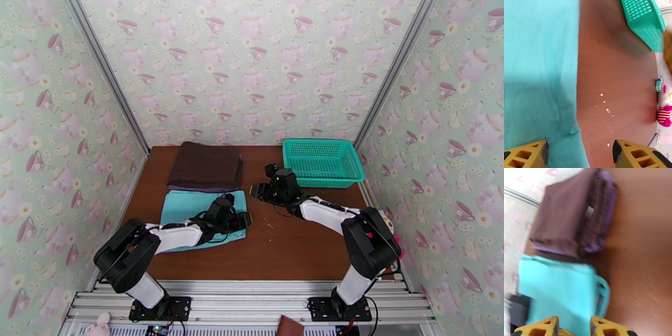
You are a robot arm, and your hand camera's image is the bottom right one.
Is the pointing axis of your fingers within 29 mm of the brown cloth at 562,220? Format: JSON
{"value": false}

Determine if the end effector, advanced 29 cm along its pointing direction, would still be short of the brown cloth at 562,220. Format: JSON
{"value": false}

